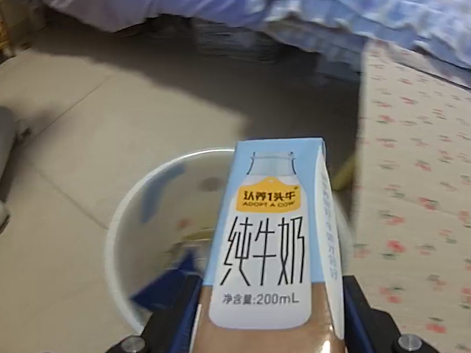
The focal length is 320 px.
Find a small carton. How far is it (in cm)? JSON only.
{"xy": [270, 309], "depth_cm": 9.1}
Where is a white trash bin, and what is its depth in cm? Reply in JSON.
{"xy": [167, 214], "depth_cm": 29.0}
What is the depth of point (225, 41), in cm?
85.4
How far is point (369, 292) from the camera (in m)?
0.205
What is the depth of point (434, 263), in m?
0.222
